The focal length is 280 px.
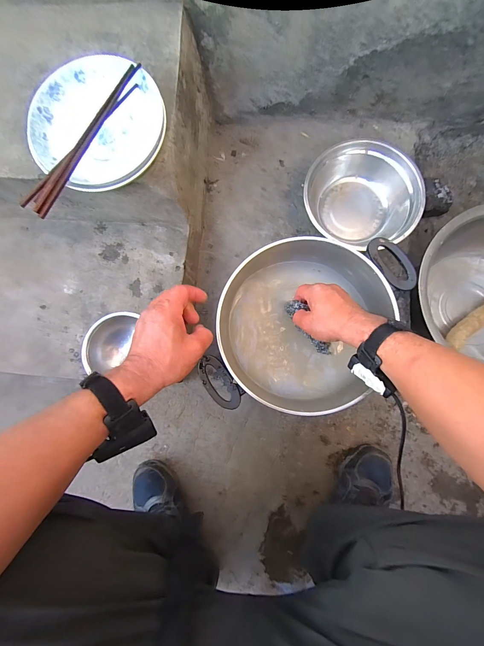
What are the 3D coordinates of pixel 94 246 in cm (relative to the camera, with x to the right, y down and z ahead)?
(-31.3, -16.2, 60.0)

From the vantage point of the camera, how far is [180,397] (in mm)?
660

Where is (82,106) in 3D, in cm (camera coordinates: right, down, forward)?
(-25.4, -34.4, 44.9)

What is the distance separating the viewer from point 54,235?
2.019 feet

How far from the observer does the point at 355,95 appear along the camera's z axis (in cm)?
62.5

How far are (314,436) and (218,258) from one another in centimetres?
47.1

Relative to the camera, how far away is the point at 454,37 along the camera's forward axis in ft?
1.640

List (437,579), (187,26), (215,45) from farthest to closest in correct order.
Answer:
(215,45) → (187,26) → (437,579)

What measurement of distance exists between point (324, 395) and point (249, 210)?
467 millimetres

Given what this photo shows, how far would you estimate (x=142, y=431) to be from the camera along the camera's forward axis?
1.120ft

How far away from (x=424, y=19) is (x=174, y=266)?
60.3 centimetres

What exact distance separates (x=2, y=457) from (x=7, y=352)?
47.0cm

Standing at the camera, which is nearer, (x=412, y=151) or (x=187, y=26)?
(x=187, y=26)

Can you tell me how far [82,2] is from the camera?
0.480 meters

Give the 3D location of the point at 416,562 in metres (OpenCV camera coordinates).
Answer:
(0.155, 0.212, 0.252)

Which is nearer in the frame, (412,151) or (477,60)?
(477,60)

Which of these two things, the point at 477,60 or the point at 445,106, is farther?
the point at 445,106

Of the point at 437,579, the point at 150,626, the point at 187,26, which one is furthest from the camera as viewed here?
the point at 187,26

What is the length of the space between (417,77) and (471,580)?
31.97 inches

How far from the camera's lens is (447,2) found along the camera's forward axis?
450 millimetres

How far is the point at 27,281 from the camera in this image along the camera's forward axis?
0.612m

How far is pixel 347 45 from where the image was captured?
529 mm

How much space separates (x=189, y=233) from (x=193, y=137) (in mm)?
184
